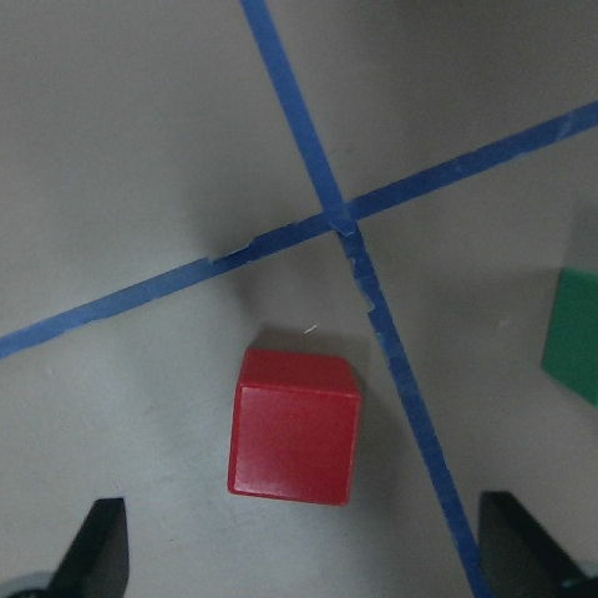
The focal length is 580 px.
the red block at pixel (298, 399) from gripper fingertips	6.7 centimeters.
